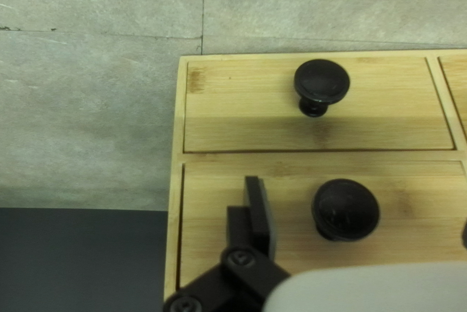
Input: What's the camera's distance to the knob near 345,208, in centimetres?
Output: 17.6 centimetres or so.
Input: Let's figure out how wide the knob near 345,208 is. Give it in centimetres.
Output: About 3.1 centimetres across.
